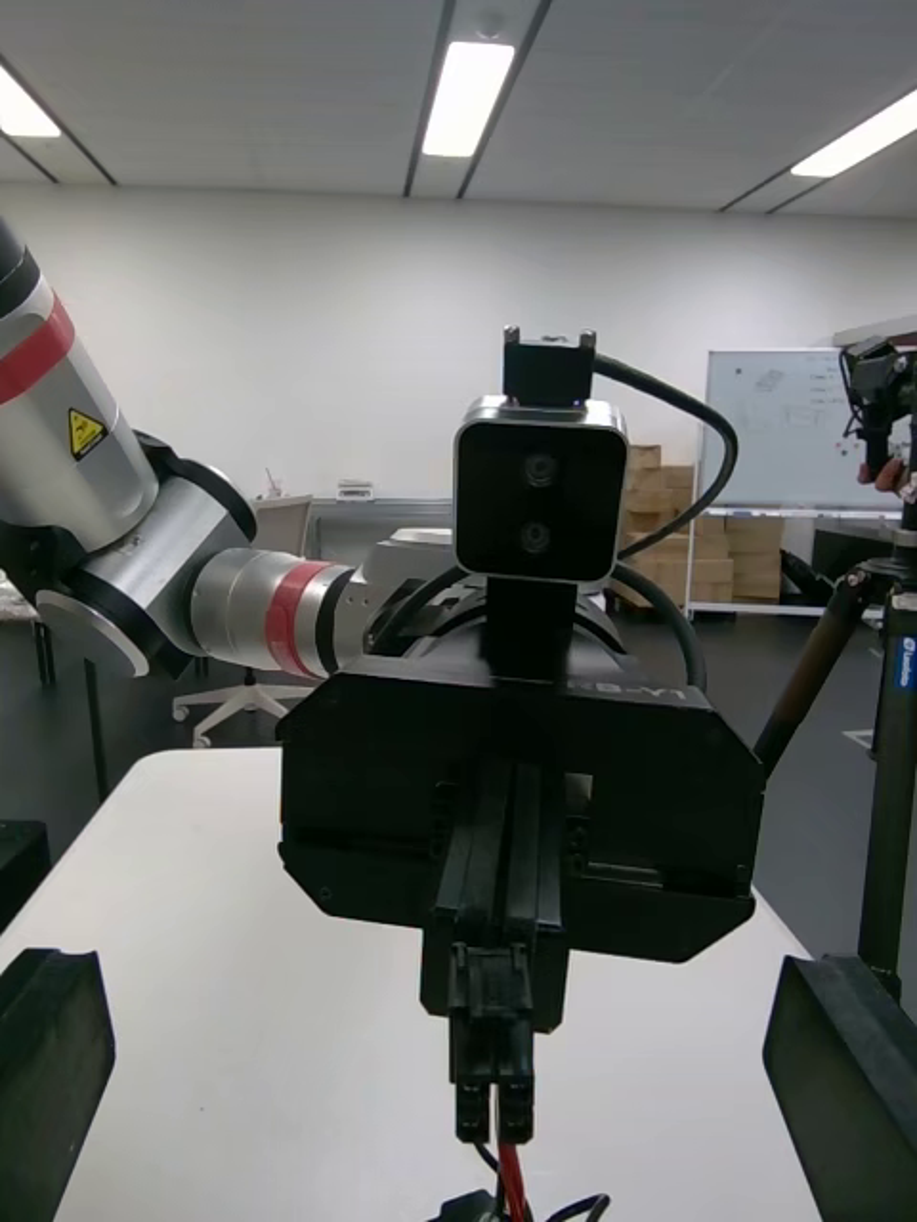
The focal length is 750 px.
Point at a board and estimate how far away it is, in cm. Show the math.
Position in the image: (791, 422)
Endpoints: (797, 351), (803, 507)
Size in pixels = √((803 - 797)² + (507 - 351)²) = 156 px
Actual size ≈ 92.0 cm
Distance = focal length × actual size / size in pixels = 750 × 92.0 / 156 = 442.3 cm
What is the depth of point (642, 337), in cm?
496.1
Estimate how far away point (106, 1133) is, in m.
0.48
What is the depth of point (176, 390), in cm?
484.8
